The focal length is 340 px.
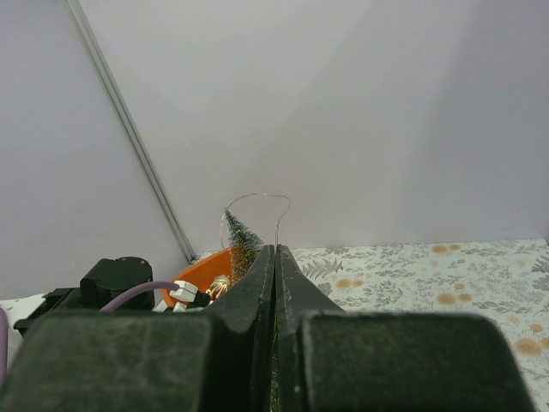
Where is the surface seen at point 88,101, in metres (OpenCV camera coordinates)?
(-0.582, -0.332, 1.025)

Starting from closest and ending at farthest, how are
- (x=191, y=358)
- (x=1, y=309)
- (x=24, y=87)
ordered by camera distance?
(x=191, y=358) → (x=1, y=309) → (x=24, y=87)

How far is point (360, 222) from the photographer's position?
1.031 m

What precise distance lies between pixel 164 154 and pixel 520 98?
1.025m

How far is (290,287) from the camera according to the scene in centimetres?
9.0

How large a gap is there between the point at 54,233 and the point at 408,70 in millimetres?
1005

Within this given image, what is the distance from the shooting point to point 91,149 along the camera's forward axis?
1.023 m

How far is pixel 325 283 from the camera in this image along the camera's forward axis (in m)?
0.961

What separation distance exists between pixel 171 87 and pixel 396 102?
2.169 ft

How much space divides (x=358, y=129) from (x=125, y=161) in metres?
0.771

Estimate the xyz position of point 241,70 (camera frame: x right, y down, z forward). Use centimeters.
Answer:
(-10.0, -38.3, 92.4)

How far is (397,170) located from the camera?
91.0 cm

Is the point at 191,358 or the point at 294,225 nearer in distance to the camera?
the point at 191,358

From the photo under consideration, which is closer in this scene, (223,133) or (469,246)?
(469,246)

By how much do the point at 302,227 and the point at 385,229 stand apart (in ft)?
0.869

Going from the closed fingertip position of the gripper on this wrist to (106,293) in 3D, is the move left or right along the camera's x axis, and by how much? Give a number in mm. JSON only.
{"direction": "left", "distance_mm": 171}

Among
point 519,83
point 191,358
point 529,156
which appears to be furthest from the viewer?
point 529,156

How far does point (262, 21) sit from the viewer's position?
2.760 ft

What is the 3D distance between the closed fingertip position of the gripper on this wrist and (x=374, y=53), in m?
0.785

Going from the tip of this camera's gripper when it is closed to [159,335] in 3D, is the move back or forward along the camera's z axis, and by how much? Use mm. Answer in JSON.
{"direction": "back", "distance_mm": 116}

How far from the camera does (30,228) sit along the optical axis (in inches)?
33.69

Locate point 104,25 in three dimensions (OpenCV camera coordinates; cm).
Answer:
(-52.3, -55.5, 100.0)

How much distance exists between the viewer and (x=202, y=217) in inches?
49.29

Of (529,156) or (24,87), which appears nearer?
(529,156)

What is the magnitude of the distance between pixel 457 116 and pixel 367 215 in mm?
362

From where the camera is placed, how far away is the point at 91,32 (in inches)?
40.18

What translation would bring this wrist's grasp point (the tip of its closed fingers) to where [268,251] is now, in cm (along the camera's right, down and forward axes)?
(-0.2, -0.3, -1.3)
